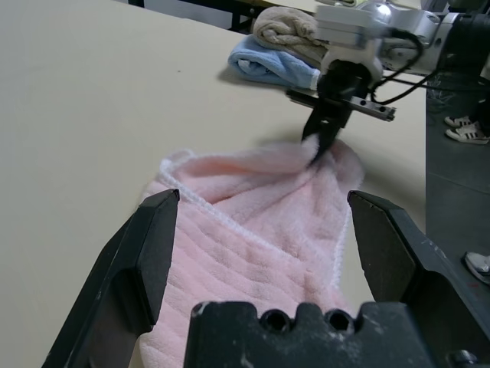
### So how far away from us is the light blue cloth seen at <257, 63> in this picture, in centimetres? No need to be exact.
51 centimetres

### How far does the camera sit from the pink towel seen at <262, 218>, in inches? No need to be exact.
11 inches

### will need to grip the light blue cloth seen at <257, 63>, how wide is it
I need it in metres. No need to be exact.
0.06 metres

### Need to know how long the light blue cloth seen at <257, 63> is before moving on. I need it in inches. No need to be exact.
6 inches

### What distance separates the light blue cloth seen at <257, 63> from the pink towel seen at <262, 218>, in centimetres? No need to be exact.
33 centimetres

